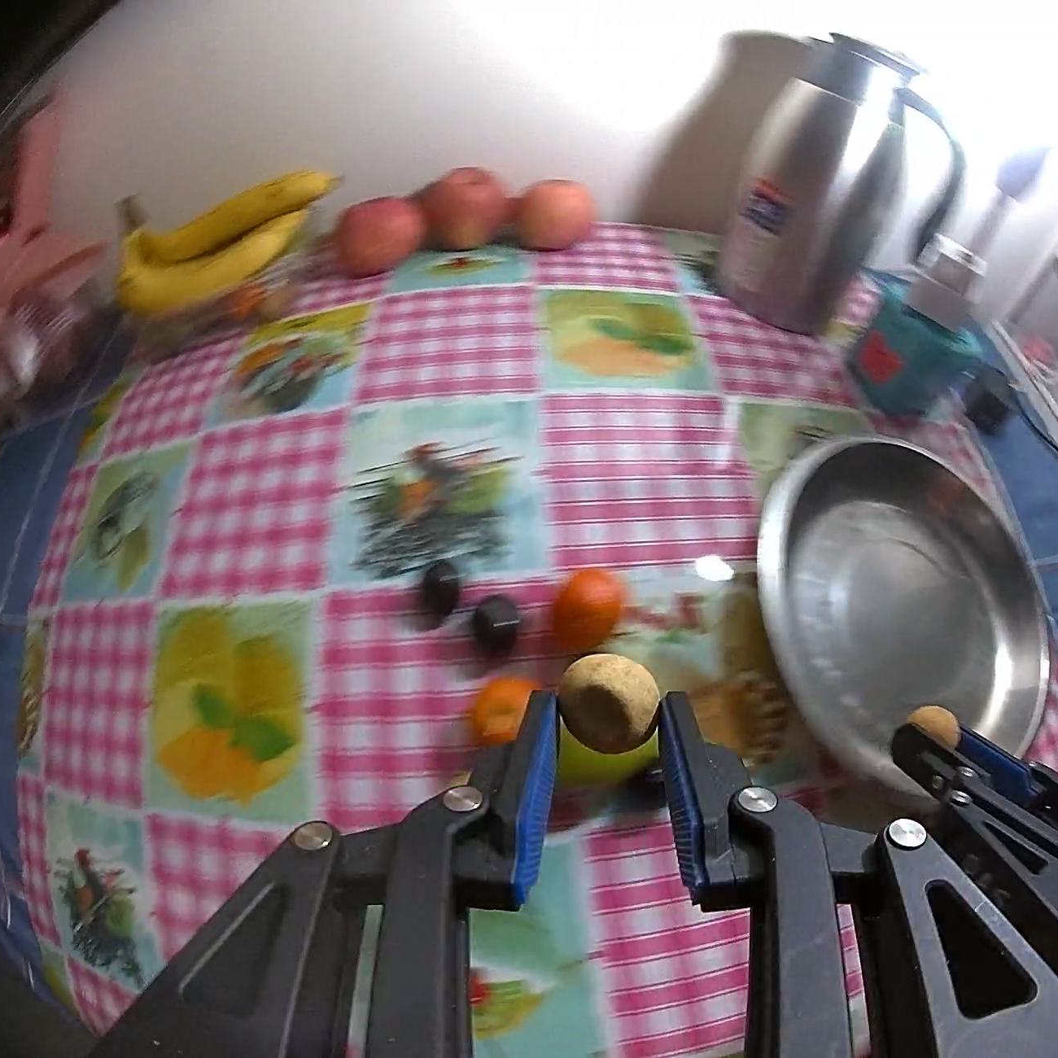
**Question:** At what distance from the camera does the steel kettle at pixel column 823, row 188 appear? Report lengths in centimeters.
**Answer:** 25.3 centimeters

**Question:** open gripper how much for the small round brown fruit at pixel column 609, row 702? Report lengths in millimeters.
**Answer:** 24 millimeters

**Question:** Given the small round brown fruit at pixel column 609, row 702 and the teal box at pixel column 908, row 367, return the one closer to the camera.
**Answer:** the small round brown fruit

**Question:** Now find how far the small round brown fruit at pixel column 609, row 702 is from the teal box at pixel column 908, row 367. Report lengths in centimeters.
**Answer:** 34.3 centimeters

